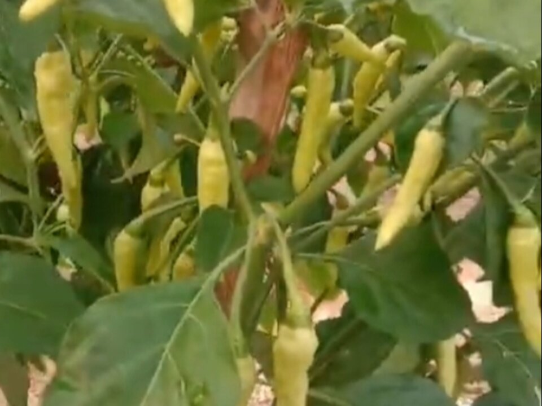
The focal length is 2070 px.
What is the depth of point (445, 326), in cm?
108.3
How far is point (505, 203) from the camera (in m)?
0.970
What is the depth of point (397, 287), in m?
1.098
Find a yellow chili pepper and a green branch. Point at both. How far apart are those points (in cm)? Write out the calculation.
Yellow chili pepper: at (313, 120), depth ≈ 113.4 cm
Green branch: at (346, 163), depth ≈ 104.7 cm
Offset in the image plane ≈ 2.7 cm
Depth offset = 113.4 - 104.7 = 8.7 cm
Total distance = √(offset in the image plane² + depth offset²) = √(2.7² + 8.7²) = 9.1 cm
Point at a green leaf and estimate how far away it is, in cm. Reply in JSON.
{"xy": [9, 301], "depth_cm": 107.2}
